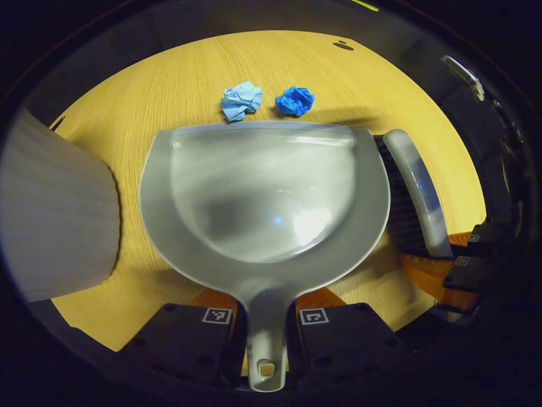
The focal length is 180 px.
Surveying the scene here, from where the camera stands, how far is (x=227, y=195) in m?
0.135

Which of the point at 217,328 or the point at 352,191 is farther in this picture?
the point at 352,191

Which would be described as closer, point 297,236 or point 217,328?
point 217,328

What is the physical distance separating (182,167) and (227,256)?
0.089 metres

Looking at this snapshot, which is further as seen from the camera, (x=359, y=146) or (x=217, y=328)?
(x=359, y=146)

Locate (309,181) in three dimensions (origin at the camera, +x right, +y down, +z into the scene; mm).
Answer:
(30, -20, 139)

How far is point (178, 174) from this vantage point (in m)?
0.133

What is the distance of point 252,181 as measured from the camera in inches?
5.38

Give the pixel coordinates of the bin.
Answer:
(56,209)

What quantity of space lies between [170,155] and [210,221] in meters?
0.073

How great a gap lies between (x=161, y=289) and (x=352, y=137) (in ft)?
0.775

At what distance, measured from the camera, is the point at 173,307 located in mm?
70

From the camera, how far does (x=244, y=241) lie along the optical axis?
13.1 cm

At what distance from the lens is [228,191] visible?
0.135 m

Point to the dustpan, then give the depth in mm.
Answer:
[265, 192], 137 mm

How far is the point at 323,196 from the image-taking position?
13.9cm

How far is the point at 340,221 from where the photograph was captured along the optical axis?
13.6 centimetres

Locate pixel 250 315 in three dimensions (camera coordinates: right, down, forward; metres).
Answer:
(-0.011, 0.075, 0.087)

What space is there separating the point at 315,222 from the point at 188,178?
0.108 m
